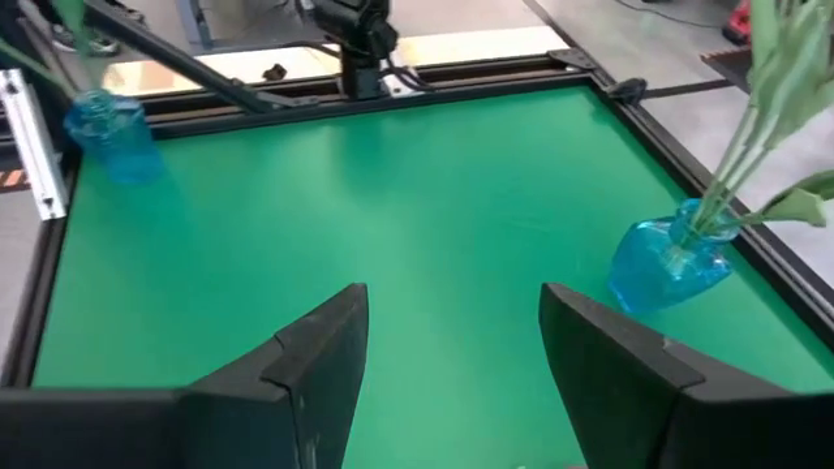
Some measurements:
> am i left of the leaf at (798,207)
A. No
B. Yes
B.
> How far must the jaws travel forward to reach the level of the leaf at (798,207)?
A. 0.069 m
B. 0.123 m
B.
